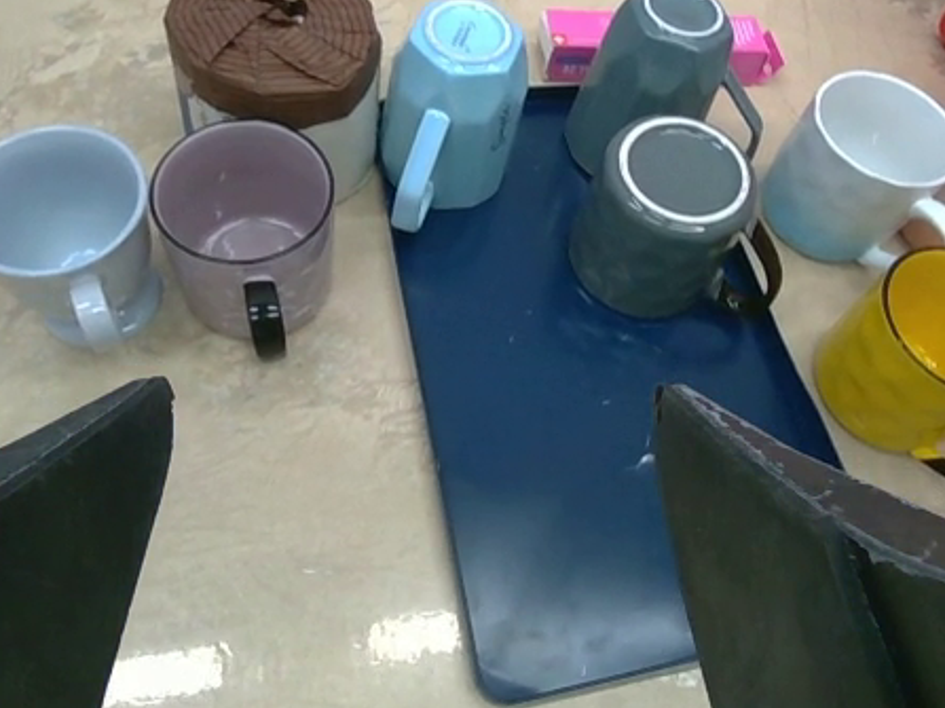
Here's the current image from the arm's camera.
Would a small move of the gripper to the camera's left take it farther from the dark grey mug at pixel (669, 206)? -> yes
If motion from the dark grey mug at pixel (669, 206)'s position to the light blue mug at pixel (457, 79)'s position continued one more equal step, would it end up to the left or right of the light blue mug at pixel (457, 79)? -> left
